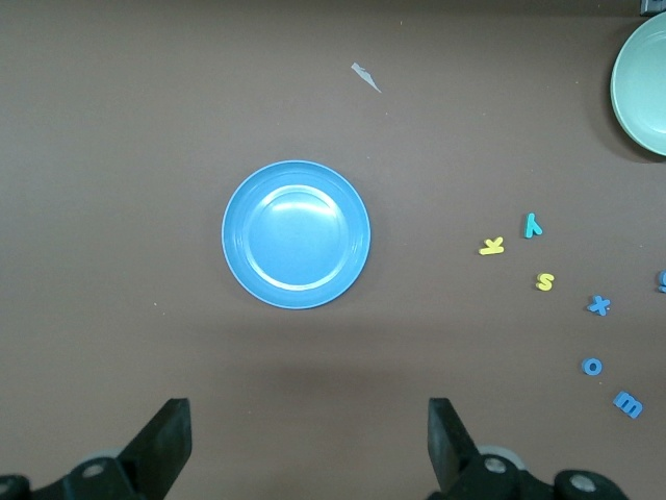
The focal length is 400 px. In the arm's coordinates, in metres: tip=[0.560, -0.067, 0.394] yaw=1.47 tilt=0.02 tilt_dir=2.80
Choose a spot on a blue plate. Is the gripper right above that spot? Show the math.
Blue plate: at (296, 232)
Where the gripper would land: (328, 279)
Offset right in the image ≈ -0.043 m
Offset up in the image ≈ 0.065 m
Image right, in the arm's axes = (cos(yaw), sin(yaw)) = (cos(1.47), sin(1.47)) = (0.101, 0.995)
Image up, in the arm's axes = (-sin(yaw), cos(yaw)) = (-0.995, 0.101)
Move = offset right × image right + offset up × image up = -0.043 × (0.101, 0.995) + 0.065 × (-0.995, 0.101) = (-0.069, -0.036) m
Target = tip + move = (0.560, -0.067) + (-0.069, -0.036) = (0.491, -0.103) m
Length of the move = √((-0.069)² + (-0.036)²) = 0.078 m
Lined up (within 0.02 m)? 0.078 ≥ 0.02, so no
